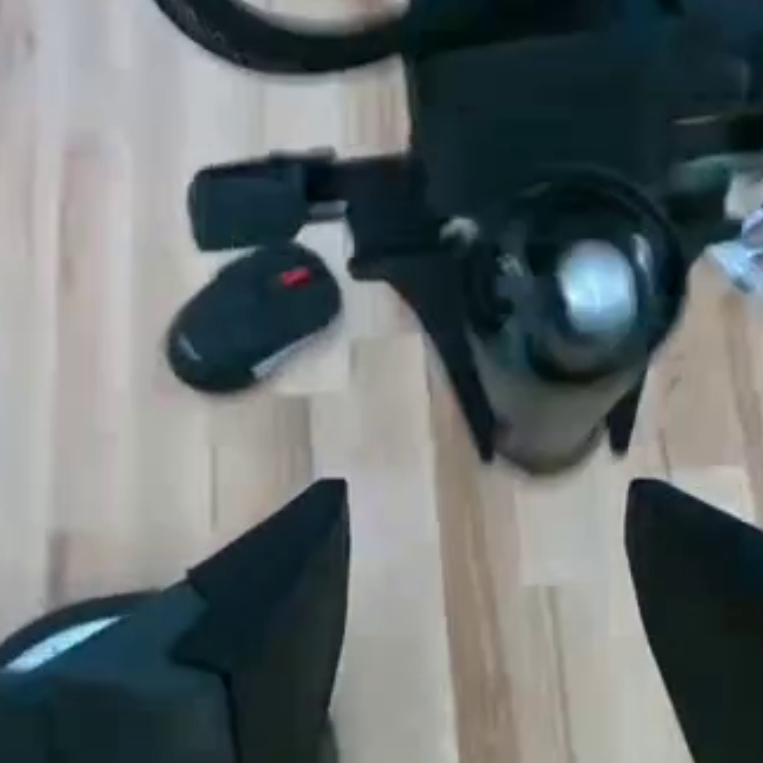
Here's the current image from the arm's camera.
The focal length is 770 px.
Is the black computer mouse at 256,322 left or right of the gripper, and by how much? Left 0.109 m
what's the forward distance to the dark cylindrical flashlight at 563,310 from the fingertips along the approach axis Roughly 0.052 m
In the left-right direction, how far is the dark cylindrical flashlight at 563,310 from the fingers? Right 0.017 m
